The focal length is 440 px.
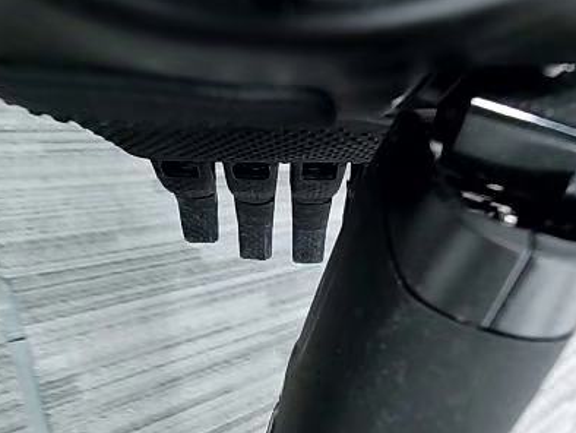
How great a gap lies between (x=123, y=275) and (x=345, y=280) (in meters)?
0.621

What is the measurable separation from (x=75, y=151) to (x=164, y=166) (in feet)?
1.836

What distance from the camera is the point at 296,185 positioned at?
14.5 cm

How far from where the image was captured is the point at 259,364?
714 millimetres

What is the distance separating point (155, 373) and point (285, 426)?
0.611 meters

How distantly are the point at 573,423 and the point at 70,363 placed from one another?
1.312 metres

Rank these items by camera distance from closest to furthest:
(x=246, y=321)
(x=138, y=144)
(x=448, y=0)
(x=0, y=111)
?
(x=448, y=0) < (x=138, y=144) < (x=0, y=111) < (x=246, y=321)

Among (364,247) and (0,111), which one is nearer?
(364,247)

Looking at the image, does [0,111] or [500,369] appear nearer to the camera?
[500,369]

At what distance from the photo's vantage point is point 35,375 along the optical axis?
0.546 metres

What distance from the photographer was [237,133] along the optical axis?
0.088 metres

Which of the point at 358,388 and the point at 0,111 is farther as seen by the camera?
the point at 0,111

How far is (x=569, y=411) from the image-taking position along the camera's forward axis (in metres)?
1.204

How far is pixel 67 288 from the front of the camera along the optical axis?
586mm

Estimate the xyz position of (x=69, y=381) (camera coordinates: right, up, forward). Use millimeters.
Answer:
(-280, -212, 563)

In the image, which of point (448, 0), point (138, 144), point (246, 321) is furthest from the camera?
point (246, 321)

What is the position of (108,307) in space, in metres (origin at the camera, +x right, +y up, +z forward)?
(-0.245, -0.127, 0.607)

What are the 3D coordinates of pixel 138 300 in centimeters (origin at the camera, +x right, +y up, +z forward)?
(-21.3, -12.1, 63.1)

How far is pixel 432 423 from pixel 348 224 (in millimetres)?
30

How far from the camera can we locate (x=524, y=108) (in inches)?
2.04

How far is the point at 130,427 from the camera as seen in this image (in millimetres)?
590

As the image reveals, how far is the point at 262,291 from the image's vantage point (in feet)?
2.453

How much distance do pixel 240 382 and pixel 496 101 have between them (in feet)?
2.301
